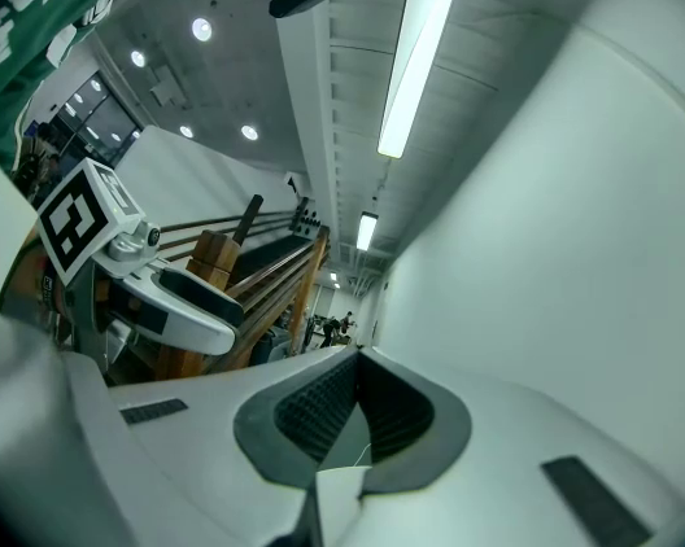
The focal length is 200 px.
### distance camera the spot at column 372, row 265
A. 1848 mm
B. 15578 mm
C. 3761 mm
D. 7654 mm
C

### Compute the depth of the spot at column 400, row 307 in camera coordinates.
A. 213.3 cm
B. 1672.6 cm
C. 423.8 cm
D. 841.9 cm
A

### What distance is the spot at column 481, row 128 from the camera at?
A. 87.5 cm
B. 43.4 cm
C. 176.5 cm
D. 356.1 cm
A

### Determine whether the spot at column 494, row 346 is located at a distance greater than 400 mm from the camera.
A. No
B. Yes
B

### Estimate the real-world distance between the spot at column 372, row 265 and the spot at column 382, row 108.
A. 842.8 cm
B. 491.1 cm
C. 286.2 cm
C

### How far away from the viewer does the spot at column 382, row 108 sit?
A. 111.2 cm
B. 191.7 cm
A

